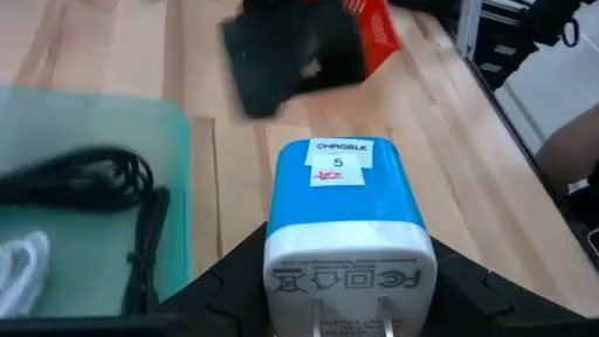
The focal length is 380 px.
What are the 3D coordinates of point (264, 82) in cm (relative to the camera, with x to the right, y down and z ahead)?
(-1.8, -4.5, 19.9)

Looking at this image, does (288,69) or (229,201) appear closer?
(288,69)

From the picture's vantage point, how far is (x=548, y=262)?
40.9 cm

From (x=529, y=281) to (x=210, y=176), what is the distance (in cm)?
34.0

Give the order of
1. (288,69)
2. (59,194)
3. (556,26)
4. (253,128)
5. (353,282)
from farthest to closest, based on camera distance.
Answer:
1. (556,26)
2. (253,128)
3. (59,194)
4. (288,69)
5. (353,282)

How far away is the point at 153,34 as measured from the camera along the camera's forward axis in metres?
0.474

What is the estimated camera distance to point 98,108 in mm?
351

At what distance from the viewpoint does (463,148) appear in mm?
509

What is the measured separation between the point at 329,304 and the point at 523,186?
1.642ft

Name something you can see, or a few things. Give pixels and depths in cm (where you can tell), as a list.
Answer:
- blue-and-white charger block [352, 222]: 7.5 cm
- white cable [6, 275]
- black coiled cable [78, 181]

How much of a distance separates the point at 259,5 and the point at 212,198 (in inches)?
7.48

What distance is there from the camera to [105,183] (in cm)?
29.9

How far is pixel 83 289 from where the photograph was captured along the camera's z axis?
0.260 metres

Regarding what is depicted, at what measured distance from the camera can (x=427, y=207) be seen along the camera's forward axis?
0.412 meters

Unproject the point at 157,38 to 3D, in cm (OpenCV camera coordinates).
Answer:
(-17.6, -16.1, 47.0)

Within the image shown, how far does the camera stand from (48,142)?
0.324 metres

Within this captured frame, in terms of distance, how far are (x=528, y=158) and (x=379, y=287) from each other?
54.9cm

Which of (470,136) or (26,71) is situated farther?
(470,136)
